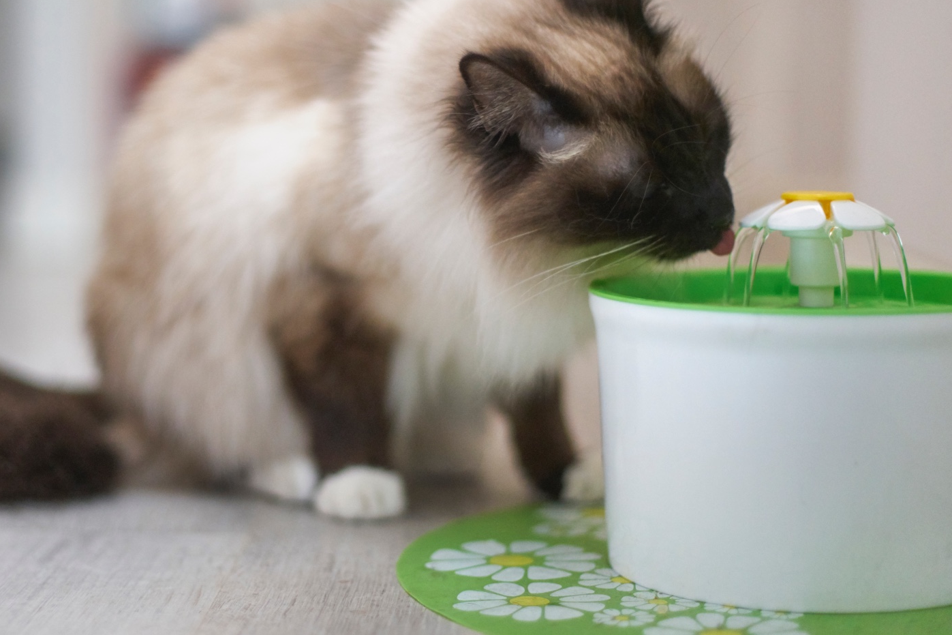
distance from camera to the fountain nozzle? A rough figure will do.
Roughly 753 millimetres
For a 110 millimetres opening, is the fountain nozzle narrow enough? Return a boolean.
True
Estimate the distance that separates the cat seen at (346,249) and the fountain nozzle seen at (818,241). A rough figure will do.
Roughly 236 millimetres
